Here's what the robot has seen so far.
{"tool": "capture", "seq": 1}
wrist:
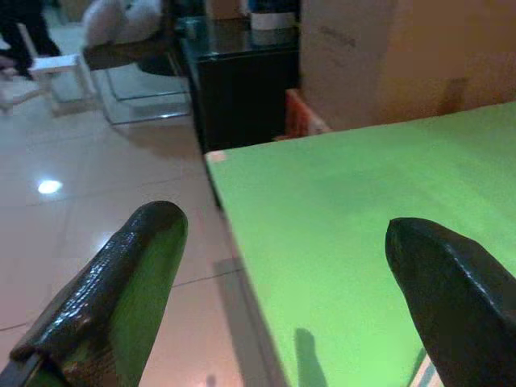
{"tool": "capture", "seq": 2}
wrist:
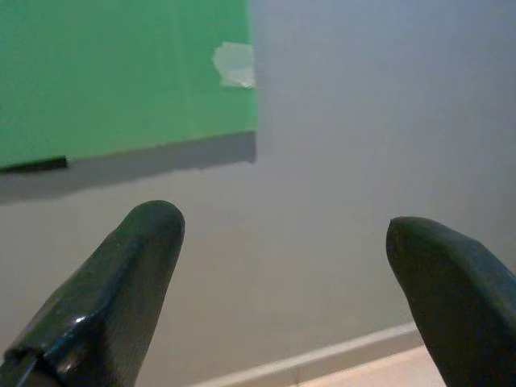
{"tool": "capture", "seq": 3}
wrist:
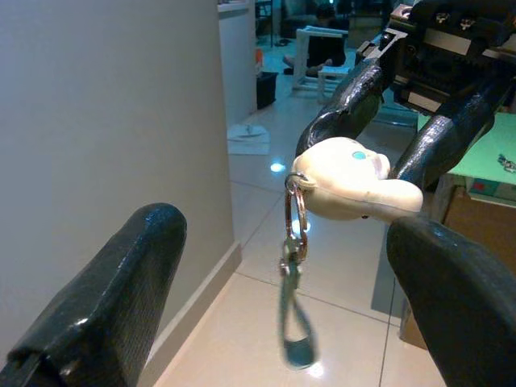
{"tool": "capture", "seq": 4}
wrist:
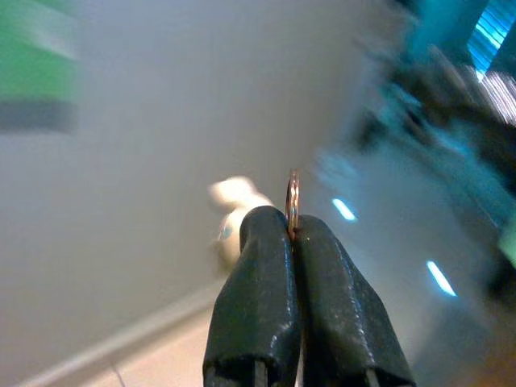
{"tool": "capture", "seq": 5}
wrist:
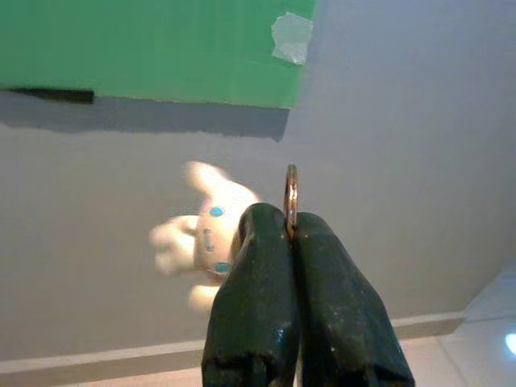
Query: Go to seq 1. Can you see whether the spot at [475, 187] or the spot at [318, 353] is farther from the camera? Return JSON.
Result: {"answer": "spot at [475, 187]"}
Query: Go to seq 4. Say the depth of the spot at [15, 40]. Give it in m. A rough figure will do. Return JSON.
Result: {"answer_m": 0.33}
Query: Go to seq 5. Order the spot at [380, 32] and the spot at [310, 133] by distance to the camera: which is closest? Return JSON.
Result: {"answer": "spot at [380, 32]"}
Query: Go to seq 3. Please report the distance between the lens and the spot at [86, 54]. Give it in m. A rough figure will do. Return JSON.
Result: {"answer_m": 0.47}
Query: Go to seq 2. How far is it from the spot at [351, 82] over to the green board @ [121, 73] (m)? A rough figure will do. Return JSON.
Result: {"answer_m": 0.26}
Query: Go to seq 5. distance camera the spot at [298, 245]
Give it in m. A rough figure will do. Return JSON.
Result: {"answer_m": 0.08}
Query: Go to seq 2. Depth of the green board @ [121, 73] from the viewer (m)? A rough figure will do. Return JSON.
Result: {"answer_m": 0.32}
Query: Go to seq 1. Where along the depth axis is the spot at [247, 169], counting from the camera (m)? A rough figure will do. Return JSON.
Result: {"answer_m": 0.41}
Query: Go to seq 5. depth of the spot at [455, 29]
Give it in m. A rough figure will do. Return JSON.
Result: {"answer_m": 0.37}
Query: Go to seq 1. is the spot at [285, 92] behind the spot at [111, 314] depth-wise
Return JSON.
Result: {"answer": true}
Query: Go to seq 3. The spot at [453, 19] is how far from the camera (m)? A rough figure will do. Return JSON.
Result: {"answer_m": 0.14}
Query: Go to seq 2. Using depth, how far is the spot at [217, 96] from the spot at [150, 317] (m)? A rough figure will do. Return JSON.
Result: {"answer_m": 0.31}
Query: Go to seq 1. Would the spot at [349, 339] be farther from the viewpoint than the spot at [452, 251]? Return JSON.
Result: {"answer": true}
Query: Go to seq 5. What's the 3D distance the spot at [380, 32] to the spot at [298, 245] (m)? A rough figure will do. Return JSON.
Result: {"answer_m": 0.36}
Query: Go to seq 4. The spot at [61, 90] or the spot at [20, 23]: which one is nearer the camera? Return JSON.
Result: {"answer": "spot at [20, 23]"}
